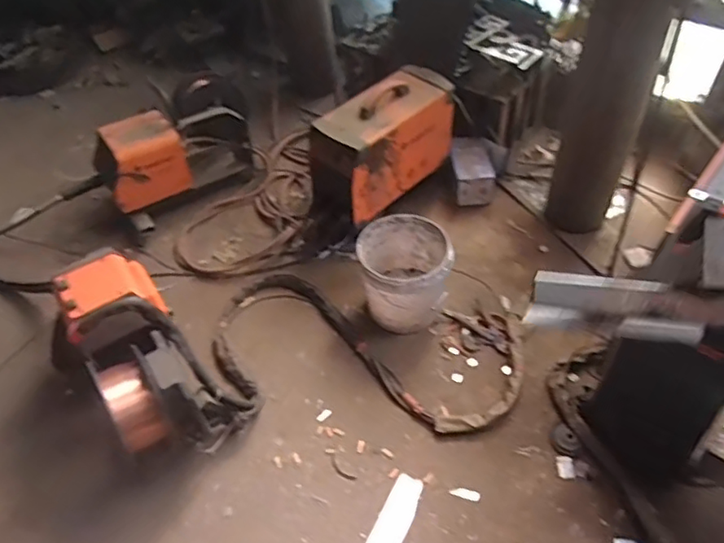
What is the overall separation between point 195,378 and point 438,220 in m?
0.958

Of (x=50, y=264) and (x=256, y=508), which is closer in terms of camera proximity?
(x=256, y=508)

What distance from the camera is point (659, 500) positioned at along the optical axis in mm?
1418

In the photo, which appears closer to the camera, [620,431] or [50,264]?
[620,431]

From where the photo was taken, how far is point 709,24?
1.778 m

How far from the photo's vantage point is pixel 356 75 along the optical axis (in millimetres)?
2402

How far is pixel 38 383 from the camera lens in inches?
67.25

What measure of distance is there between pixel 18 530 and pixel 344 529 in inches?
30.76

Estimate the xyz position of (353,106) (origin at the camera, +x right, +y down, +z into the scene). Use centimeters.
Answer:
(-2.4, -48.7, 176.7)

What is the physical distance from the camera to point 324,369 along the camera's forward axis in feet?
5.544

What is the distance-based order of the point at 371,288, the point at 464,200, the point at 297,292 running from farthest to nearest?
the point at 464,200
the point at 297,292
the point at 371,288

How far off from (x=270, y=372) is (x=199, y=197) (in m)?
0.757

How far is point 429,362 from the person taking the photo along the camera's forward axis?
5.557ft

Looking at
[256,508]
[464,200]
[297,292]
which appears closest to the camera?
[256,508]

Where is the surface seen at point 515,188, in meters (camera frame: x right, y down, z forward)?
(0.546, -0.296, 2.135)

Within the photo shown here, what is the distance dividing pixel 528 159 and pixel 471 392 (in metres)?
1.017

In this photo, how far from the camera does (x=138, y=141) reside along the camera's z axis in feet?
6.357

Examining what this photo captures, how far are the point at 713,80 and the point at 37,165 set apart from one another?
8.240ft

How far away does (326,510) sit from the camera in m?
1.443

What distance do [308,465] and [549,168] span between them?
1374 millimetres

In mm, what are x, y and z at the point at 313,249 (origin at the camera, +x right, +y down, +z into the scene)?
(-158, -71, 1943)

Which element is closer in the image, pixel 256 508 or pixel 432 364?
pixel 256 508

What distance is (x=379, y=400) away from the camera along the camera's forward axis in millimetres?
1617
